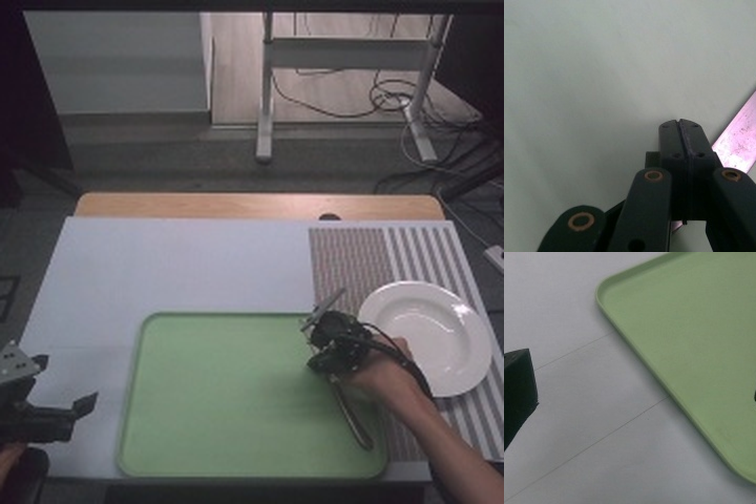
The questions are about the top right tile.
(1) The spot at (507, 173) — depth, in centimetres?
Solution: Approx. 12.2 cm
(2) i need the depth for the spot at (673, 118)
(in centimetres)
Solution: Approx. 11.0 cm
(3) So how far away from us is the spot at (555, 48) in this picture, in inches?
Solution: Approx. 4.8 in
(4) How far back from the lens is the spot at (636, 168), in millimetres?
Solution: Approx. 111 mm
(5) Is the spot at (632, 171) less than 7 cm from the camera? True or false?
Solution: False
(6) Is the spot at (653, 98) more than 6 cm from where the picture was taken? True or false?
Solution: True
